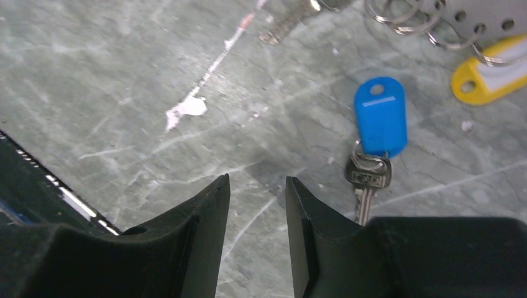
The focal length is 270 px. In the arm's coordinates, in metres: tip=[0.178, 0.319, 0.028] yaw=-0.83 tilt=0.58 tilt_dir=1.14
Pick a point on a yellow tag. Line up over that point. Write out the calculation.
Yellow tag: at (481, 83)
Spot straight below the gripper: (266, 169)
Error right in the picture ≈ 0.102 m
Error up in the picture ≈ 0.054 m
Picture right, in the arm's axes = (cos(yaw), sin(yaw)) = (cos(-0.83), sin(-0.83)) = (0.675, -0.738)
Picture up, in the arm's axes = (-sin(yaw), cos(yaw)) = (0.738, 0.675)
Move = error right × picture right + error up × picture up = 0.102 × (0.675, -0.738) + 0.054 × (0.738, 0.675) = (0.109, -0.039) m
Target = tip + move = (0.178, 0.319) + (0.109, -0.039) = (0.287, 0.280) m
Distance to move = √(0.109² + (-0.039)²) = 0.116 m
Lined up to begin with (within 0.02 m)? 0.116 ≥ 0.02, so no
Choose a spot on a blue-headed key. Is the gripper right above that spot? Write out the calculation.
Blue-headed key: at (379, 105)
Spot straight below the gripper: (266, 169)
Error right in the picture ≈ 0.058 m
Error up in the picture ≈ 0.044 m
Picture right, in the arm's axes = (cos(yaw), sin(yaw)) = (cos(-0.83), sin(-0.83)) = (0.675, -0.738)
Picture up, in the arm's axes = (-sin(yaw), cos(yaw)) = (0.738, 0.675)
Move = error right × picture right + error up × picture up = 0.058 × (0.675, -0.738) + 0.044 × (0.738, 0.675) = (0.072, -0.013) m
Target = tip + move = (0.178, 0.319) + (0.072, -0.013) = (0.250, 0.306) m
Distance to move = √(0.072² + (-0.013)²) = 0.073 m
Lined up (within 0.02 m)? 0.073 ≥ 0.02, so no
